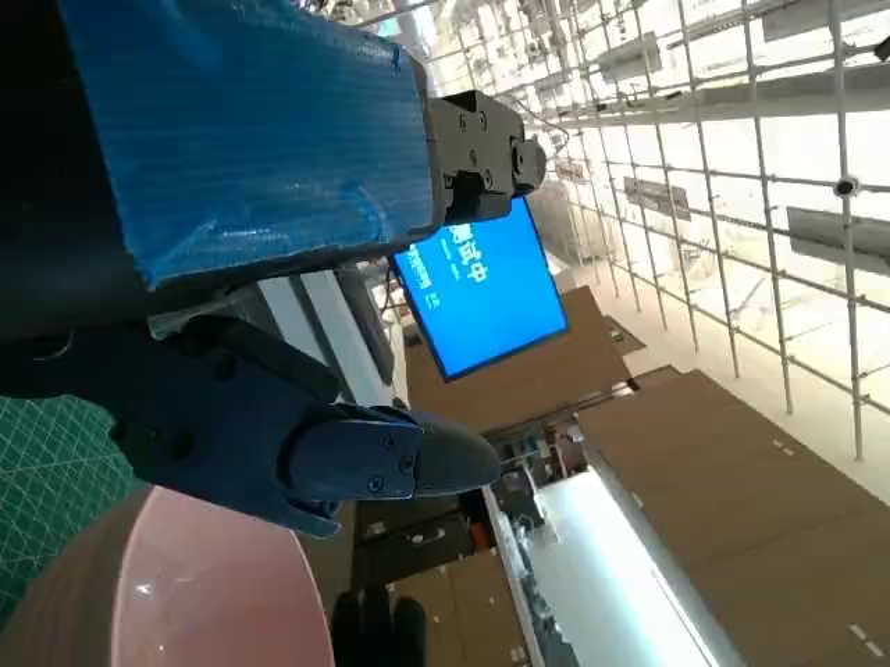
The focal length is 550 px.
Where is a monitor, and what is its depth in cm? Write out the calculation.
Pixel: (483, 298)
Endpoints: (416, 316), (547, 262)
Size in the image = √((547 - 416)² + (316 - 262)²) = 142 px
Actual size ≈ 33.7 cm
Distance = focal length × actual size / size in the image = 550 × 33.7 / 142 = 130.5 cm
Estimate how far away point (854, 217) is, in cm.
255.0
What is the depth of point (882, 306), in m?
2.613
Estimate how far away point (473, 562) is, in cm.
278.3
